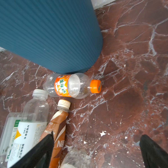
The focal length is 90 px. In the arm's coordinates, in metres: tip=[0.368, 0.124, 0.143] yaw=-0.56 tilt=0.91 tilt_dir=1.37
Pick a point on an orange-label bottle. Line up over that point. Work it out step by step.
Orange-label bottle: pixel (71, 85)
Going straight down, the gripper lands at: (119, 130)
Error right in the image ≈ -0.090 m
Error up in the image ≈ 0.090 m
Image right, in the arm's axes = (cos(yaw), sin(yaw)) = (cos(-0.56), sin(-0.56)) = (0.847, -0.531)
Image up, in the arm's axes = (-sin(yaw), cos(yaw)) = (0.531, 0.847)
Move = error right × image right + error up × image up = -0.090 × (0.847, -0.531) + 0.090 × (0.531, 0.847) = (-0.028, 0.124) m
New position = tip + move = (0.368, 0.124) + (-0.028, 0.124) = (0.340, 0.248) m
Length of the move = √((-0.028)² + 0.124²) = 0.127 m
Lined up to begin with (within 0.02 m)? 0.127 ≥ 0.02, so no
